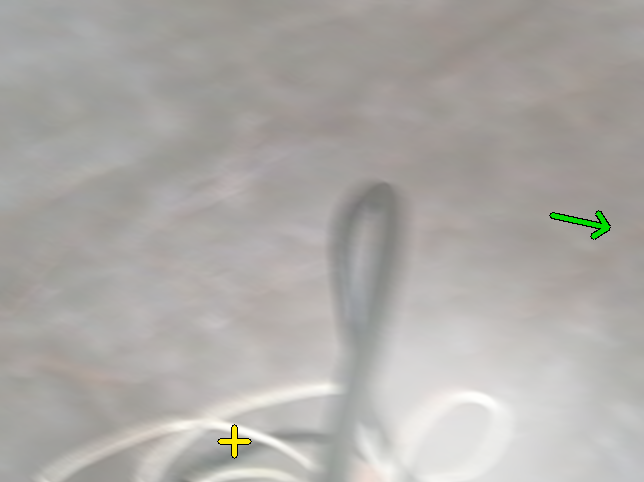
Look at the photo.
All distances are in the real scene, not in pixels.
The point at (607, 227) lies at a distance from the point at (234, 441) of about 14.9 cm.
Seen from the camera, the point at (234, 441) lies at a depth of 21.7 cm.
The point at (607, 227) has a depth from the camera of 28.9 cm.
